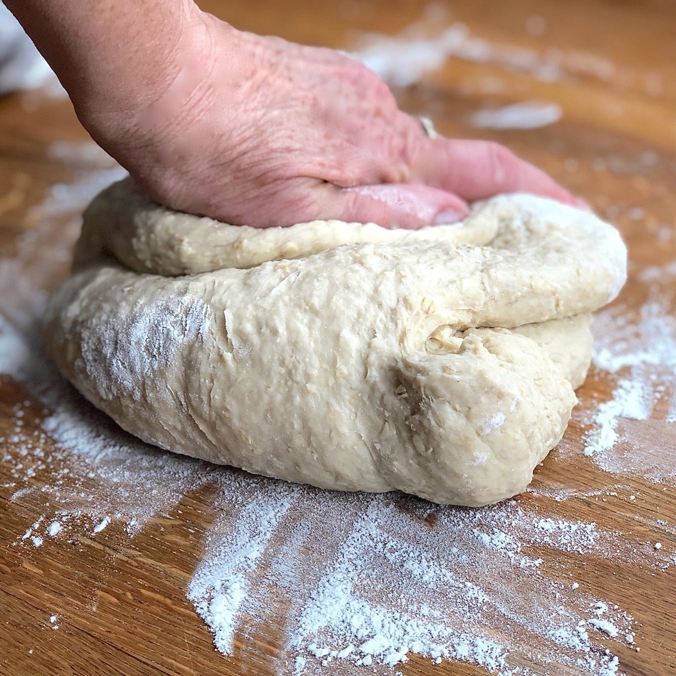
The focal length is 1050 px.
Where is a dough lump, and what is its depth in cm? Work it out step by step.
Position in the image: (341, 341)
Endpoints: (45, 328), (588, 348)
Span in the image = √((588 − 45)² + (348 − 328)²) = 543 px
Physical span ≈ 22.0 cm
Distance from the camera = focal length × physical span ÷ span in the image = 1050 × 22.0 ÷ 543 = 42.5 cm
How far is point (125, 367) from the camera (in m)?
0.444
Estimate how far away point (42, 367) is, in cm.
51.3
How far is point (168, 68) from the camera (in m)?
0.416
